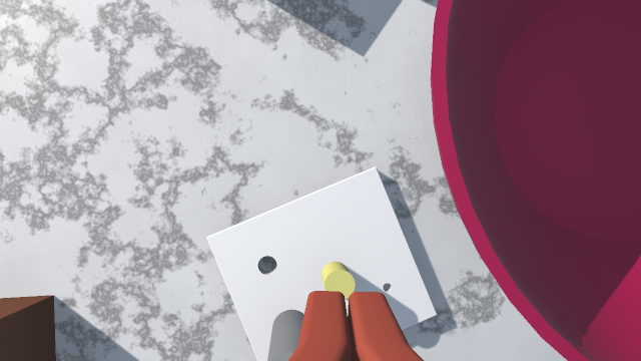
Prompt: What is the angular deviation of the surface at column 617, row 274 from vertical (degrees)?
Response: around 43°

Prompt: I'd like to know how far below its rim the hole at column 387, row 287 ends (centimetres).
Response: around 0.4 cm

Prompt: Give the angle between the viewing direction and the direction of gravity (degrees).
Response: around 4°

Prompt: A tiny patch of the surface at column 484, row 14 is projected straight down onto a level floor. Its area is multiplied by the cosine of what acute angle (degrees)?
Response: around 51°

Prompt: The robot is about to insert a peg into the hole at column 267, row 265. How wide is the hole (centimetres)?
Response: around 0.9 cm

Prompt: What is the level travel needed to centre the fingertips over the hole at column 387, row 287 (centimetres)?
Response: around 3.5 cm

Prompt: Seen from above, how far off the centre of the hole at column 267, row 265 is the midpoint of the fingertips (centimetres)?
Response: around 2.7 cm

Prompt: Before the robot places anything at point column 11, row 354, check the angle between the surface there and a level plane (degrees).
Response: around 90°

